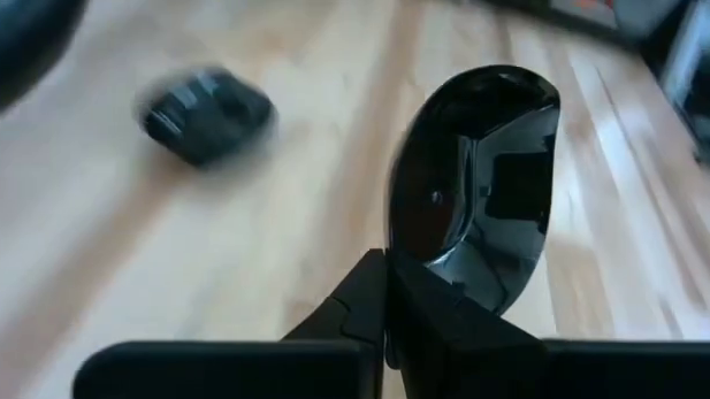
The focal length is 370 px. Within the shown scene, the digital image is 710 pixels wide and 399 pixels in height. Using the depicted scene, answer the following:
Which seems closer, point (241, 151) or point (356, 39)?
point (241, 151)

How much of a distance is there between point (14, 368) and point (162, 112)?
14.8cm

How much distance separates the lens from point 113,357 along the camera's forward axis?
0.114 feet

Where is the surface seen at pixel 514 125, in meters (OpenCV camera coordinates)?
(0.057, -0.026, 0.134)

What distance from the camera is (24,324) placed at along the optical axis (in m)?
0.170

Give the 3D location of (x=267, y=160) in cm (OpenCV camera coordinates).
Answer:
(-6.4, -2.8, 27.1)

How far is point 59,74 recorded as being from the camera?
279 mm

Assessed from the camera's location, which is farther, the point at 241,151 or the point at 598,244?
the point at 598,244

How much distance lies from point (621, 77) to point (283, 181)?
514 millimetres

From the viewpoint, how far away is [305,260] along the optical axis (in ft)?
0.739

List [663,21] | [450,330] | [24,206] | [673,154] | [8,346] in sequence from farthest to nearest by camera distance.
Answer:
[663,21], [673,154], [24,206], [8,346], [450,330]

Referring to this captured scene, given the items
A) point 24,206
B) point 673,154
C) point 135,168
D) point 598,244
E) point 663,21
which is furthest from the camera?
point 663,21

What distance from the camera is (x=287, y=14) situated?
41.7 cm

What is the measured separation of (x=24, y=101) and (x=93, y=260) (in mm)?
147

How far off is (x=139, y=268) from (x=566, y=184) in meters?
0.337

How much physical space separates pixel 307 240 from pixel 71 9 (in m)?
0.311

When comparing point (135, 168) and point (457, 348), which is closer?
point (457, 348)

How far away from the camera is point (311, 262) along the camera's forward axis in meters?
0.225

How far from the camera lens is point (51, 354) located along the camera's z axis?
0.165m

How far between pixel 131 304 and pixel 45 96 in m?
0.183

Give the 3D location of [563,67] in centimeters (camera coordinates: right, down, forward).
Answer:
(27.4, -17.4, 48.9)

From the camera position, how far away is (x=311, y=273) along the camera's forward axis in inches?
8.69

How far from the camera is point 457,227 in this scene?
0.429 feet
